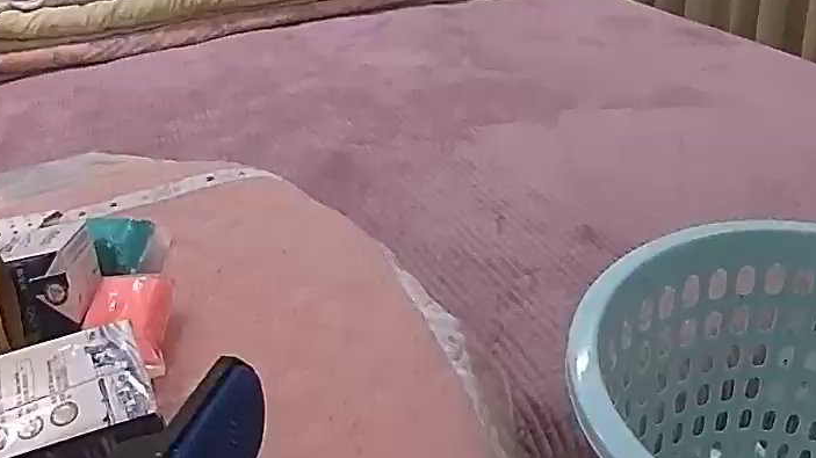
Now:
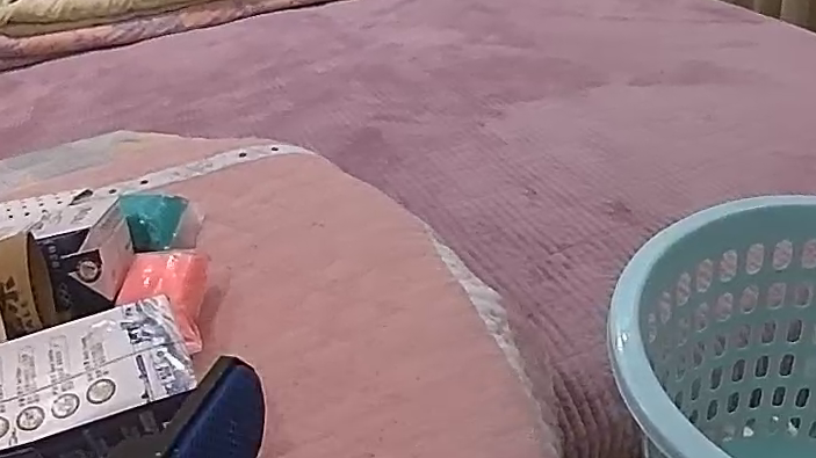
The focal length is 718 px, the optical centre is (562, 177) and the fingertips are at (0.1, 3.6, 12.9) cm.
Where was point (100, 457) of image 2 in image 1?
out of view
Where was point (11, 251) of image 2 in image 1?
out of view
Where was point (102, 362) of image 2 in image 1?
[66, 385]
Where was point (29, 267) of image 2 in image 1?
out of view
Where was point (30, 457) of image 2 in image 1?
out of view
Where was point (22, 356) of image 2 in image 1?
out of view
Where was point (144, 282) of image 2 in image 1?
[109, 306]
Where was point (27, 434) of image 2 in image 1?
out of view
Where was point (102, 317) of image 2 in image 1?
[67, 340]
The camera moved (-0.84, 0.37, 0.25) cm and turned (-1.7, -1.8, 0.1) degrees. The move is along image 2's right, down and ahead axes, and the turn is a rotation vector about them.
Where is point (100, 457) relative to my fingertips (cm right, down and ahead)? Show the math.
In image 1: out of view, so can't triangulate
Depth by eye ≈ 18.6 cm
Right of the camera ≈ -15.1 cm
Down from the camera ≈ 9.2 cm
From the fingertips = (right, down, depth) − fingertips = (-15.1, 9.2, 18.6) − (0.1, 3.6, 12.9) = (-15.2, 5.6, 5.7) cm
Between the fingers? no
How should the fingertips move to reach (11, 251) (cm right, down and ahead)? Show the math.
In image 1: out of view, so can't triangulate
Depth by eye ≈ 23.8 cm
Right of the camera ≈ -23.5 cm
Down from the camera ≈ 3.2 cm
From the fingertips = (right, down, depth) − fingertips = (-23.5, 3.2, 23.8) − (0.1, 3.6, 12.9) = (-23.6, -0.4, 10.9) cm
Between the fingers? no
